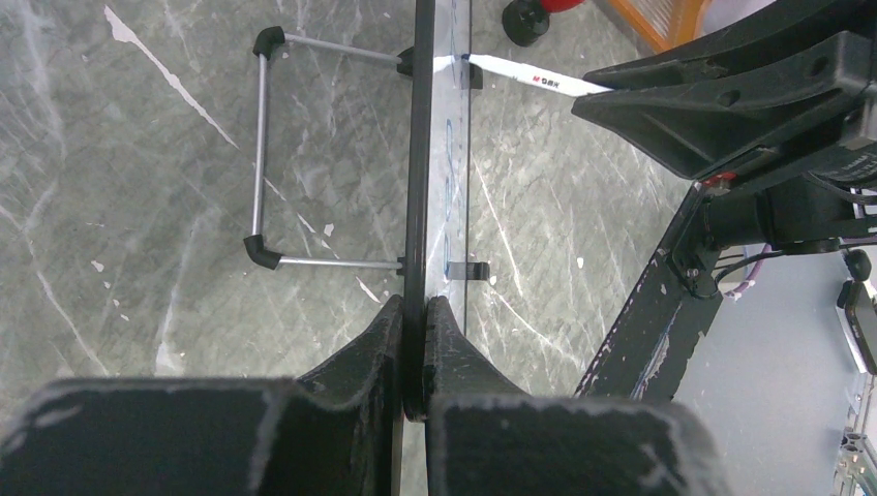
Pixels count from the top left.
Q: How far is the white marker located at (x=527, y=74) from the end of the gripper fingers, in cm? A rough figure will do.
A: About 16 centimeters.
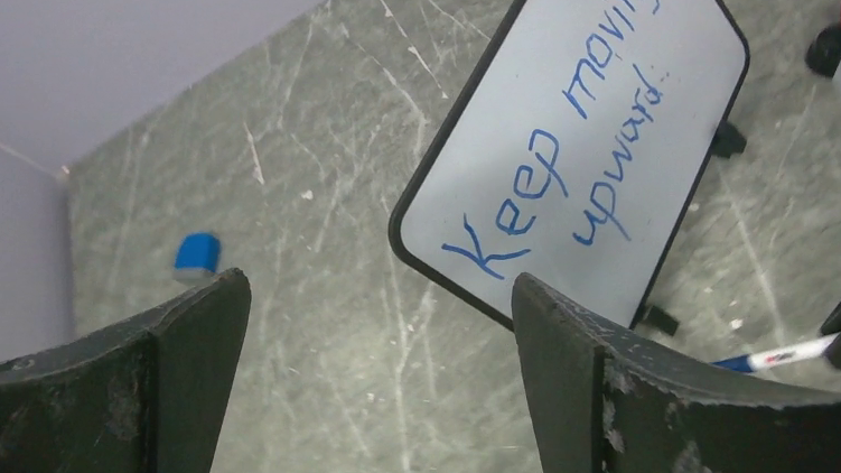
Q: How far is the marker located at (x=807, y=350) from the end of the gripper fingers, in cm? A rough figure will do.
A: About 28 centimeters.
